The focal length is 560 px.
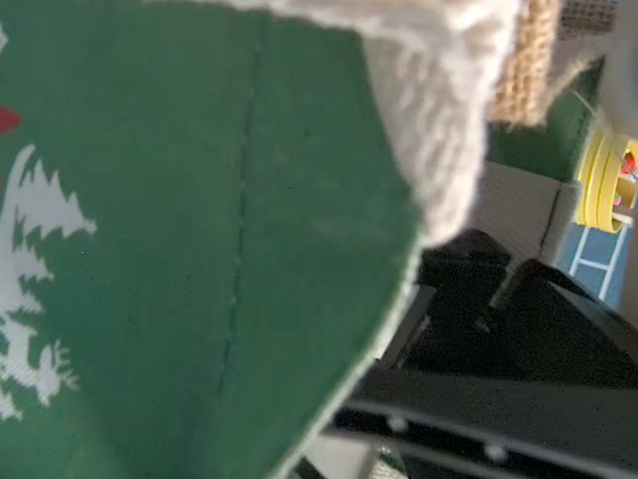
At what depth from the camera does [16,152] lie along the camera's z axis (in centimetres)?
10.4

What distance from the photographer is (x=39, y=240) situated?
0.336ft

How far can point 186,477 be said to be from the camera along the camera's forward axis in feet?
0.307

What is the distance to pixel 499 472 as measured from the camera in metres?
0.113

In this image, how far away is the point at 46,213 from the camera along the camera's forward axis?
101 mm
